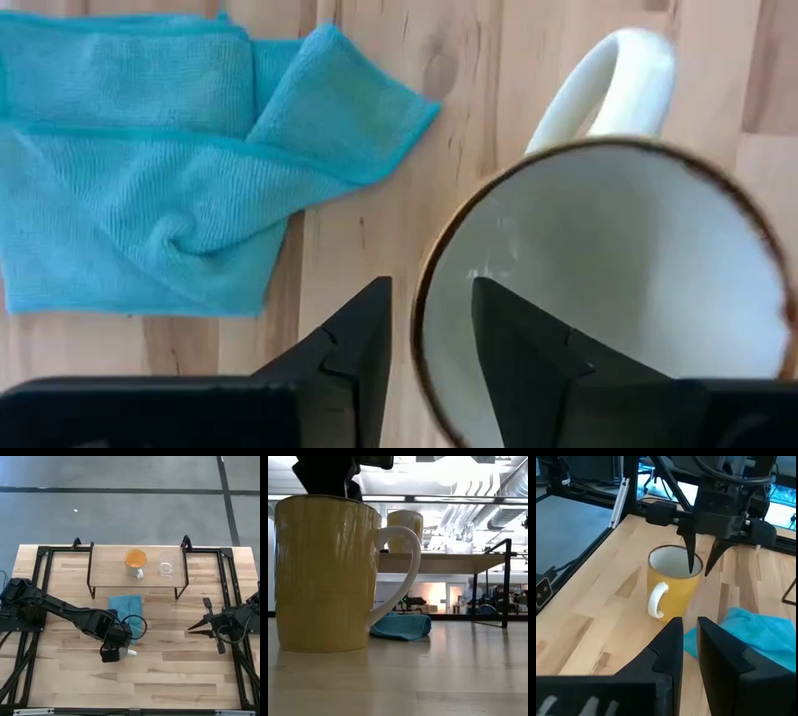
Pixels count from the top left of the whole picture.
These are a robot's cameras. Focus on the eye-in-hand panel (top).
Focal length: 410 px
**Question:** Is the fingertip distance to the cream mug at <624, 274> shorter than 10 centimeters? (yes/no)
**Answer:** yes

